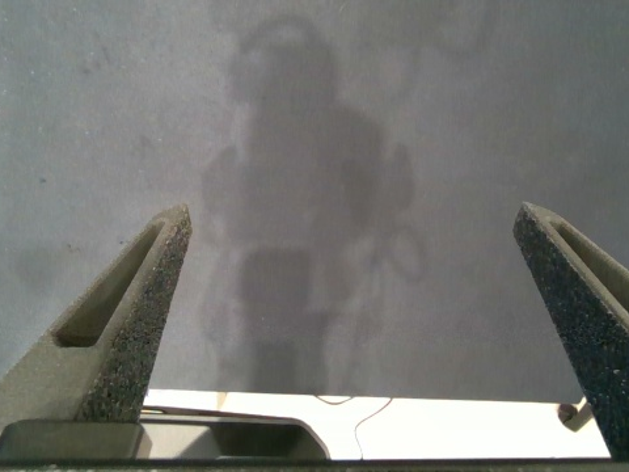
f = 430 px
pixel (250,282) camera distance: 29.4 centimeters
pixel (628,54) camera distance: 25.4 centimeters
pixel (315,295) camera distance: 30.2 centimeters
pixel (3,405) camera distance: 6.5 centimeters
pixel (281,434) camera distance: 40.9 centimeters
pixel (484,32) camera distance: 24.2 centimeters
